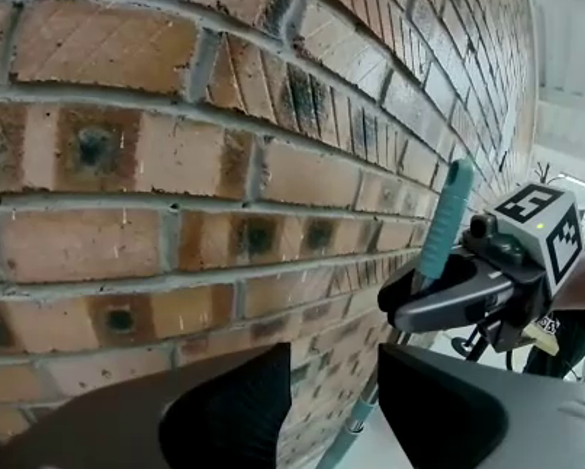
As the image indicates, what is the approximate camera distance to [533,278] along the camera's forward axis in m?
0.10

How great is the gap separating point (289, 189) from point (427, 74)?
0.26m

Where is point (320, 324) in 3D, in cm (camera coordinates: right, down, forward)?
(3.8, 13.2, 30.2)

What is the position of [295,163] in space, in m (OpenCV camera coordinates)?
(0.002, -0.061, 0.183)

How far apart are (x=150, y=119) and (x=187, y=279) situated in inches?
4.57

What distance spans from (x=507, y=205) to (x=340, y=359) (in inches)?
15.63

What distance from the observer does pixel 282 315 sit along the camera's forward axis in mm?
248

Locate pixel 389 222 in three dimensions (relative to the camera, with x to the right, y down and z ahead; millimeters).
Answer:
(144, -18, 304)

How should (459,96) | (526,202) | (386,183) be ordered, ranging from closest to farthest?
(526,202) → (386,183) → (459,96)

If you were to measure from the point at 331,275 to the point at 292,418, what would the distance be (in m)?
0.38

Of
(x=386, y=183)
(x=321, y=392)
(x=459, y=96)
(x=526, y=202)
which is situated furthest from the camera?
(x=321, y=392)

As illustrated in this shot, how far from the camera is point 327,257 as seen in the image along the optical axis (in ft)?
0.83

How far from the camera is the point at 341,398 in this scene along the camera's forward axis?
0.54 m

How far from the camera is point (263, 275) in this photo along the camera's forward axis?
8.30 inches

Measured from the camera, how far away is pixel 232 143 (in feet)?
0.49

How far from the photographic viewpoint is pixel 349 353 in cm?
41.5

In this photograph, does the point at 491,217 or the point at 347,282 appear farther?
the point at 347,282

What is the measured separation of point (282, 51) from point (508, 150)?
1.25 meters

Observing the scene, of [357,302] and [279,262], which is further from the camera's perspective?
[357,302]

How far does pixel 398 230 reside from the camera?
329 millimetres

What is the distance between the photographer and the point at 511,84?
486 millimetres

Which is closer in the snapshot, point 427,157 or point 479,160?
point 427,157

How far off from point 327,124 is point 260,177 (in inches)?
3.06
